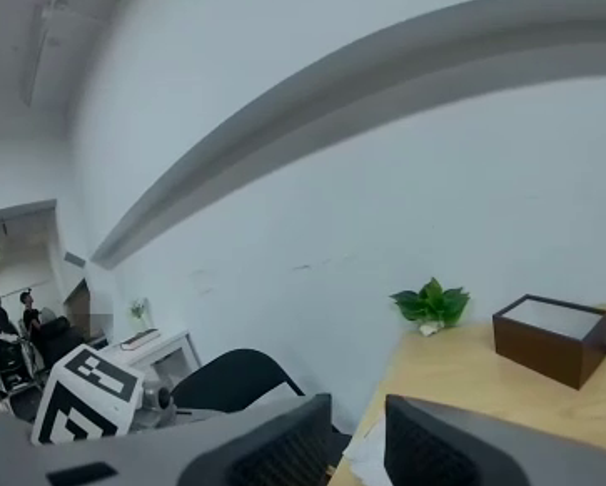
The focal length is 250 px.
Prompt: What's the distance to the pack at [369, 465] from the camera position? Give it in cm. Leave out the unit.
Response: 26.8

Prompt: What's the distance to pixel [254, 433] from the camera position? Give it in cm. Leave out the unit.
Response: 6.6

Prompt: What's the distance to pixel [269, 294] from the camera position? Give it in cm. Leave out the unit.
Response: 100.8

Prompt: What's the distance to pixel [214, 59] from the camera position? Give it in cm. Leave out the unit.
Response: 77.4

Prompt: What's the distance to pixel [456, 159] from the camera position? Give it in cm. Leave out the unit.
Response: 56.0

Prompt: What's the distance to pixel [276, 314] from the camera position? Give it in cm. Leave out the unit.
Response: 100.9

